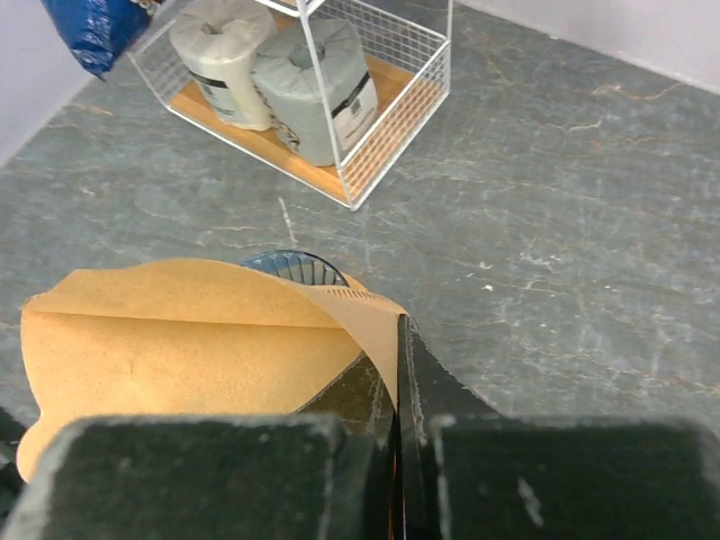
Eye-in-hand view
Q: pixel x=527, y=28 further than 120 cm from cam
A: nope
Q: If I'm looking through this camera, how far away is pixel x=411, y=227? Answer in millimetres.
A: Approximately 522 mm.
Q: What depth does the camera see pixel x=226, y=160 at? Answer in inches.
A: It's roughly 23.5 in from the lens.
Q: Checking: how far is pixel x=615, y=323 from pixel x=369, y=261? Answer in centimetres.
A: roughly 25.3 cm
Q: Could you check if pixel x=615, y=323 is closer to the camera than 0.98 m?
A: yep
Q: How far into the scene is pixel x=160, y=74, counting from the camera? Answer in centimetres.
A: I'd estimate 66.6 cm.
